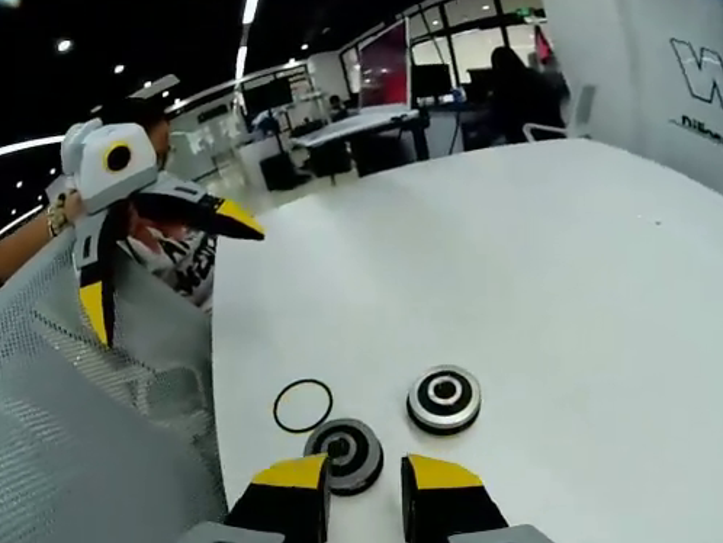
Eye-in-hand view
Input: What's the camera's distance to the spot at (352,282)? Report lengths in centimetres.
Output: 29.5 centimetres
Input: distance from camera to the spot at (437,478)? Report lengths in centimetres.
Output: 7.5 centimetres
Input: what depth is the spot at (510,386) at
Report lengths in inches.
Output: 6.5 inches
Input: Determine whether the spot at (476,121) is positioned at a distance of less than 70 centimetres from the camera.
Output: no
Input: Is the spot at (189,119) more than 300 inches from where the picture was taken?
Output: no
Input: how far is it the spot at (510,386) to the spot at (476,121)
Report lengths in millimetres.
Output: 2018 millimetres
